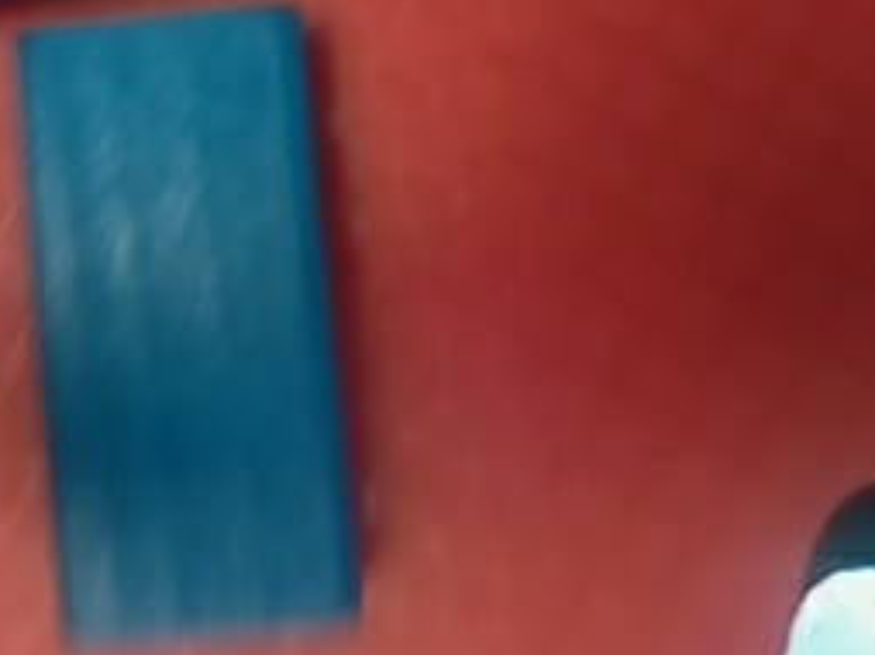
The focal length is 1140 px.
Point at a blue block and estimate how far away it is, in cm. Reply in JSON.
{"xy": [187, 353], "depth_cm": 11.4}
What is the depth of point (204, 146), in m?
0.115
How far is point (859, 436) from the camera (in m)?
0.125
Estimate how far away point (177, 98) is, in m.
0.115
